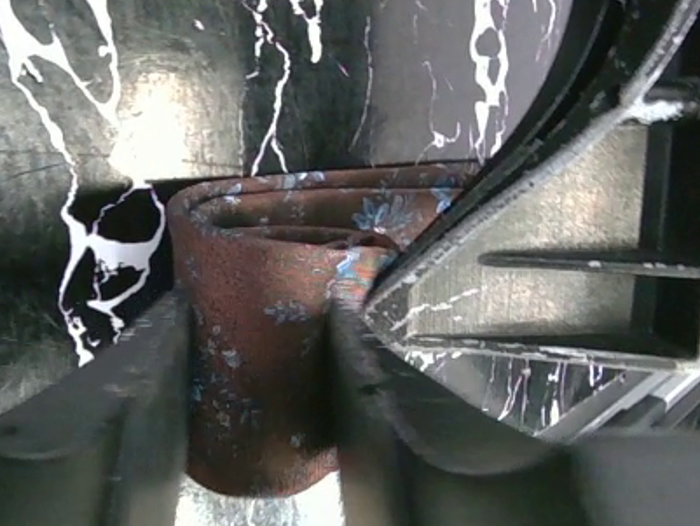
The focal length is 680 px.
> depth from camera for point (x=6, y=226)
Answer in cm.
13.2
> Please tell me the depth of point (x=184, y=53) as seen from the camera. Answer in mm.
155
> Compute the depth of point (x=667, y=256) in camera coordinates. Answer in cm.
17.0
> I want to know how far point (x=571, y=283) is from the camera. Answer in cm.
17.4
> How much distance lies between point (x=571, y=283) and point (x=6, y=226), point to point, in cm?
13.2
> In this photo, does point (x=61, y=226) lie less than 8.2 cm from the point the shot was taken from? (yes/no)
no
